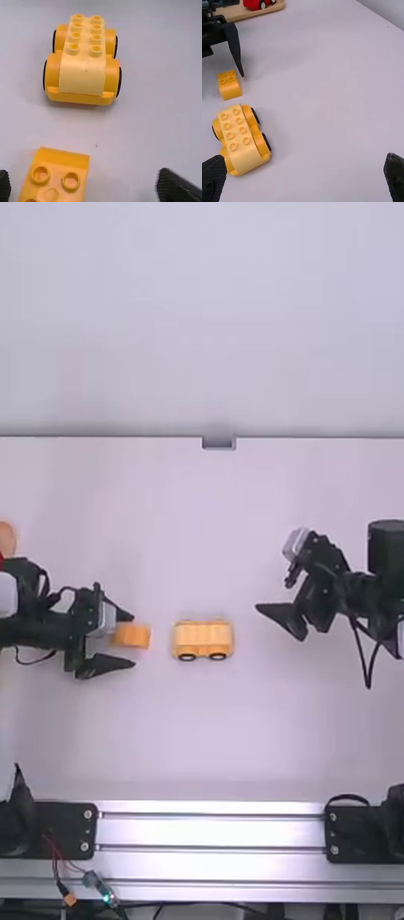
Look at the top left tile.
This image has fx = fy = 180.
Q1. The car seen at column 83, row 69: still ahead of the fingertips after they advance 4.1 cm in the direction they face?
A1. yes

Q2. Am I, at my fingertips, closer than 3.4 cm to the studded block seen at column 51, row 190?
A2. yes

